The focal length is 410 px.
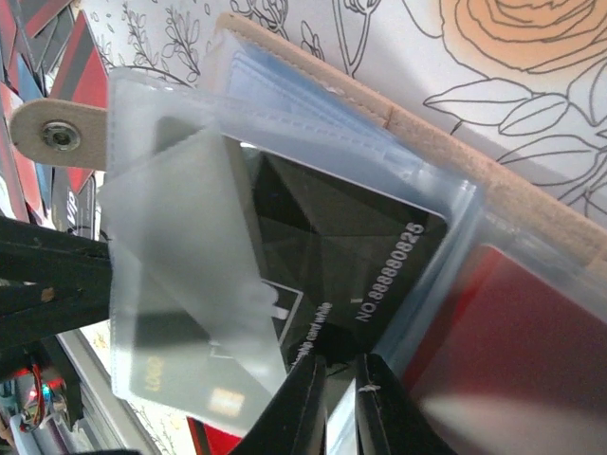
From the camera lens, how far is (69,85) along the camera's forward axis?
207 mm

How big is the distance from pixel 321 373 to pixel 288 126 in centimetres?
4.9

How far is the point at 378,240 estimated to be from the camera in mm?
76

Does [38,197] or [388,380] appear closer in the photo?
[388,380]

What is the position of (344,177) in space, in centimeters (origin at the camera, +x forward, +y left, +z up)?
(7.3, -0.8, 0.9)

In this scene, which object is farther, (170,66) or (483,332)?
(170,66)

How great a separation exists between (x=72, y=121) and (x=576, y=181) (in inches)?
4.90

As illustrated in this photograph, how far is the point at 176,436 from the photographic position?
219mm

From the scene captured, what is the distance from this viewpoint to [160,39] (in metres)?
0.140

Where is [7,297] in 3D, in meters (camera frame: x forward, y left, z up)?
(0.108, 0.074, -0.018)

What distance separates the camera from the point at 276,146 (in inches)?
2.90

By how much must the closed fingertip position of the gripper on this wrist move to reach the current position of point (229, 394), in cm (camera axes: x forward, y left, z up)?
(1.6, 3.0, -1.0)

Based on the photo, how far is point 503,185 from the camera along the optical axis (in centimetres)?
6.6

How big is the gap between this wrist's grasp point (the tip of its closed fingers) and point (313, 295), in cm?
2.4

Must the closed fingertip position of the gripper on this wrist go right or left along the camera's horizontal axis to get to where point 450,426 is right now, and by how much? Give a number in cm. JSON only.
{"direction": "right", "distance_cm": 1.9}

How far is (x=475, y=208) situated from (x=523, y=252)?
1.1 cm

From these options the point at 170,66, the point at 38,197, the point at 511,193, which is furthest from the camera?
the point at 38,197

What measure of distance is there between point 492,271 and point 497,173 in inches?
0.65

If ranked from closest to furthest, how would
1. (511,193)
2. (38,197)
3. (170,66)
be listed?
(511,193) < (170,66) < (38,197)

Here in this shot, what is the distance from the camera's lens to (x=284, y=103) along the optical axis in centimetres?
8.5

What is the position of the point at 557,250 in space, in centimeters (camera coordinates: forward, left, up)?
(6.1, -4.1, -0.4)

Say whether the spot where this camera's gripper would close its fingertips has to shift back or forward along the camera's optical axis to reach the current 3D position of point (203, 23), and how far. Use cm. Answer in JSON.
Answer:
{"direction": "forward", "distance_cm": 2.7}

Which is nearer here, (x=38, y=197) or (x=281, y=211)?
(x=281, y=211)

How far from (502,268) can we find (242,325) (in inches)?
2.27

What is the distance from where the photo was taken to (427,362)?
0.079 meters

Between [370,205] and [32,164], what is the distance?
29.6 cm

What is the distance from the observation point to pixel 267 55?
0.313 feet
